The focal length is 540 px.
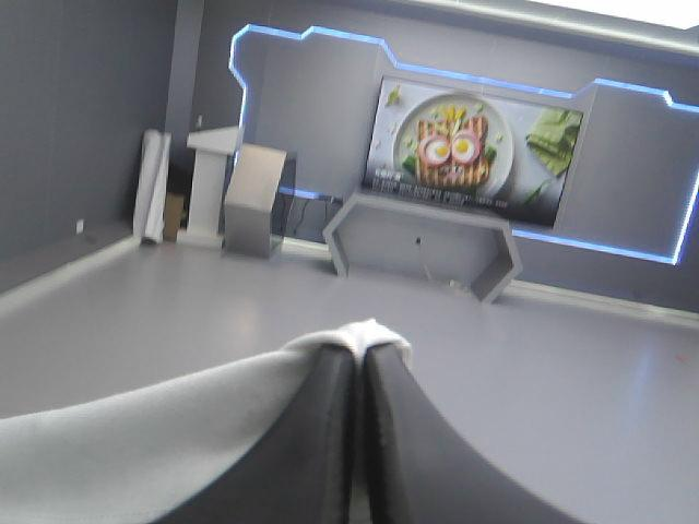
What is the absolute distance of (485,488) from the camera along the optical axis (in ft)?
0.218

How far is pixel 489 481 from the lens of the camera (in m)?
0.068
